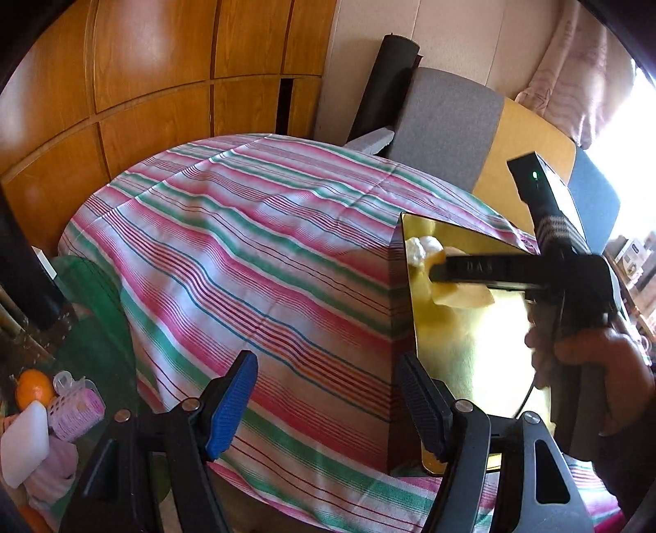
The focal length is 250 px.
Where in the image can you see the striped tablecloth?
(245, 254)

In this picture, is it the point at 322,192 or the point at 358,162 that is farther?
the point at 358,162

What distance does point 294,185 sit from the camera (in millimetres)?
395

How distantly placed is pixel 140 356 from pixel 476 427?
24.4 cm

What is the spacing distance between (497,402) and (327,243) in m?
0.268

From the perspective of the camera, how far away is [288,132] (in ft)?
3.259

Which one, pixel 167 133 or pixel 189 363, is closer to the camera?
pixel 189 363

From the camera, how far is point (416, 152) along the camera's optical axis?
2.818 ft

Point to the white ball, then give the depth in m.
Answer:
(419, 250), 0.266 m

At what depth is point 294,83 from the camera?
82.0 cm

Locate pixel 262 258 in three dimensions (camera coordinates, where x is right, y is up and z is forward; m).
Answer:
(-0.071, 0.032, 0.274)

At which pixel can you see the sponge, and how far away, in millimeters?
(463, 295), 217 millimeters

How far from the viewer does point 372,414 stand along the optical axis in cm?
17.8

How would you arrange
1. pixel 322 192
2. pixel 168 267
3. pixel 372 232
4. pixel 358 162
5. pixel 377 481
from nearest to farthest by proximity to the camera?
1. pixel 377 481
2. pixel 168 267
3. pixel 372 232
4. pixel 322 192
5. pixel 358 162

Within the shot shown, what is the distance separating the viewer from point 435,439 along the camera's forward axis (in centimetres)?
6.5

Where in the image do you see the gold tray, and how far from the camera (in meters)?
(458, 349), 0.222 meters

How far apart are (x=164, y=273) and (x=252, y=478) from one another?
0.213m

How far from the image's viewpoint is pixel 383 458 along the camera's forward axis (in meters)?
0.154

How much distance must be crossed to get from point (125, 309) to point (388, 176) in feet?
1.614

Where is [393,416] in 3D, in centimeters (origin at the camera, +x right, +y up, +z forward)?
(5.2, -10.0, 17.1)

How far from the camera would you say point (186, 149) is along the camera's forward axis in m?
0.480
